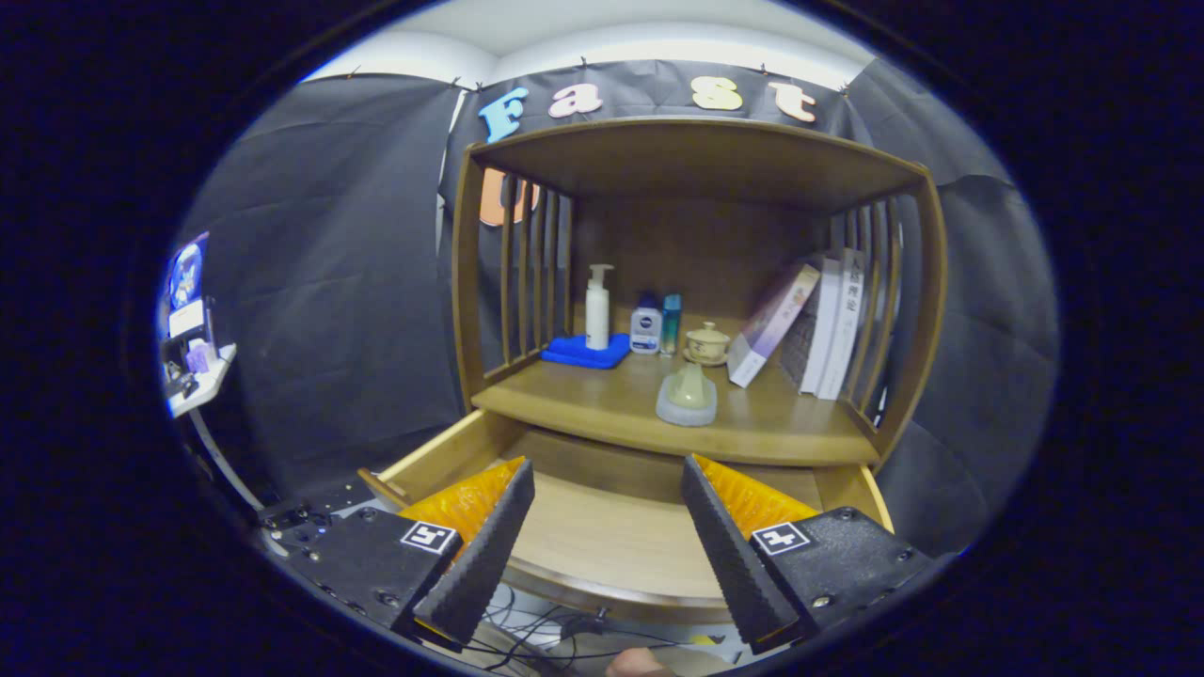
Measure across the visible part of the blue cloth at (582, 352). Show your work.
Physical size: about 16.7 cm
Endpoints: (541, 353), (628, 351)
Size in the image = sqrt((628 - 541)^2 + (353 - 351)^2) = 87 px
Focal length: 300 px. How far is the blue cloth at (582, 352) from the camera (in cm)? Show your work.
Distance = focal length * physical size / size in the image = 300 * 16.7 / 87 = 57.6 cm
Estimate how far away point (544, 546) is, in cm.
25.6
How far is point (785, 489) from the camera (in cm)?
33.6
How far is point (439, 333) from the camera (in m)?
1.077
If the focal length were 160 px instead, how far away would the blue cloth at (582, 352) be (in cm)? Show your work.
Distance = focal length * physical size / size in the image = 160 * 16.7 / 87 = 30.7 cm
